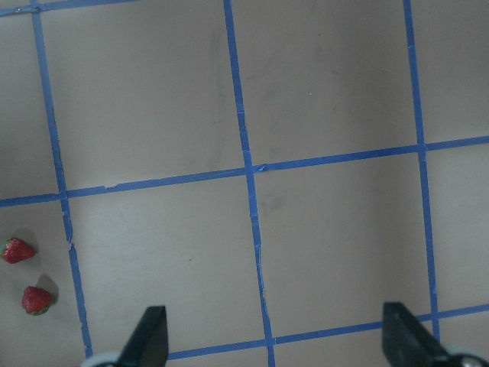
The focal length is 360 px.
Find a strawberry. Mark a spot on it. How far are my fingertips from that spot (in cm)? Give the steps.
Where the fingertips would meet: at (272, 312), depth ≈ 16.0 cm
Strawberry: at (14, 250), depth ≈ 43.9 cm
Forward = object depth - fingertip depth = 43.9 - 16.0 = 27.9 cm
Right of the fingertips ≈ -30.0 cm
Down from the fingertips ≈ 2.4 cm
Straight-line distance = √(forward² + right² + down²) = √(27.9² + (-30.0)² + 2.4²) = 41.0 cm
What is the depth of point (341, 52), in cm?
46.4
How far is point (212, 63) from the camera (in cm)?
45.6
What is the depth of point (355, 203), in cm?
48.1
